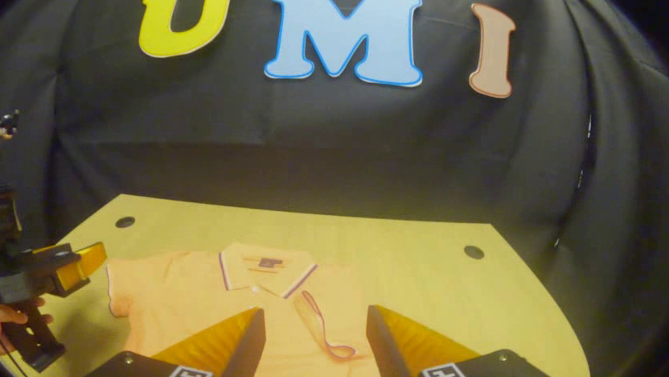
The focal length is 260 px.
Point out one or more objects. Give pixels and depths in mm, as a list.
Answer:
- wooden table (442, 282): 415 mm
- shirt (281, 354): 254 mm

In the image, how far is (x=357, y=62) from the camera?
49.8 cm

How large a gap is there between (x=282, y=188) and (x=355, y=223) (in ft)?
0.639

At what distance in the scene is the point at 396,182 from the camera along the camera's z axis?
605 mm

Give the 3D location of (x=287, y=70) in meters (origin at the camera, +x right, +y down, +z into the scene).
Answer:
(-0.097, -0.294, 0.503)

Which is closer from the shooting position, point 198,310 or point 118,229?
point 198,310

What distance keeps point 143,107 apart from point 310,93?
445mm

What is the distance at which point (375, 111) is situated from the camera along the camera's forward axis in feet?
1.765

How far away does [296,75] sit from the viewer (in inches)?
19.98

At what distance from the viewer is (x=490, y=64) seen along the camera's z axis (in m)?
0.477

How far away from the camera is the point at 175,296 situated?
0.306 meters

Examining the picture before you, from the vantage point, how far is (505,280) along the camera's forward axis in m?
0.411

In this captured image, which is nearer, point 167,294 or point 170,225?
point 167,294

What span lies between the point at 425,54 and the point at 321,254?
21.25 inches

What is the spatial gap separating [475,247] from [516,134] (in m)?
0.355

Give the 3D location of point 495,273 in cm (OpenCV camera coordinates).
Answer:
(34.2, 19.4, 43.4)

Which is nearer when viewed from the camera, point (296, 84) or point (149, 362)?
point (149, 362)

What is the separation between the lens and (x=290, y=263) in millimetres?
433
